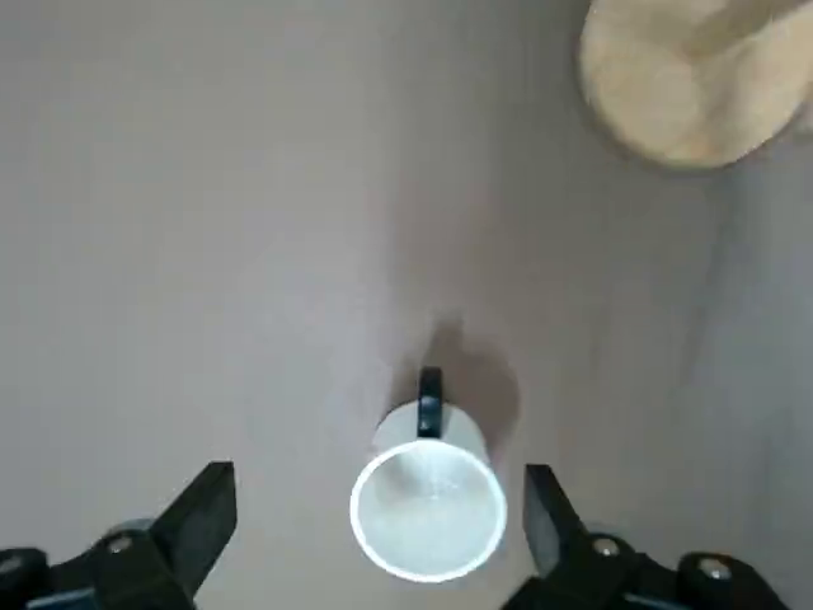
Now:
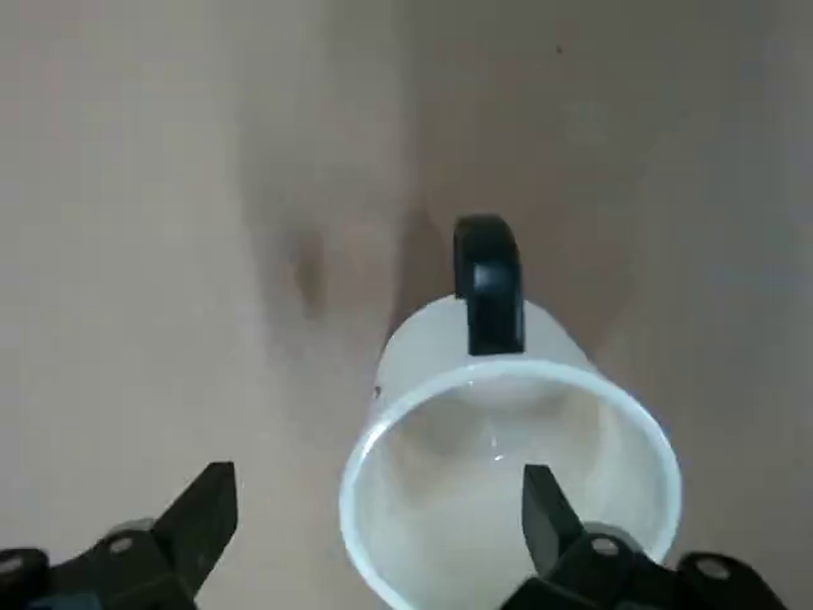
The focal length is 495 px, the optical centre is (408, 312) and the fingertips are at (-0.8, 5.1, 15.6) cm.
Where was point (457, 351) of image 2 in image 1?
[411, 433]
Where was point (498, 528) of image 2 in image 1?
[434, 526]
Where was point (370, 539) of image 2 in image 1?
[365, 527]
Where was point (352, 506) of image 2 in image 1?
[356, 507]
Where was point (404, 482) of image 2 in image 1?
[384, 497]
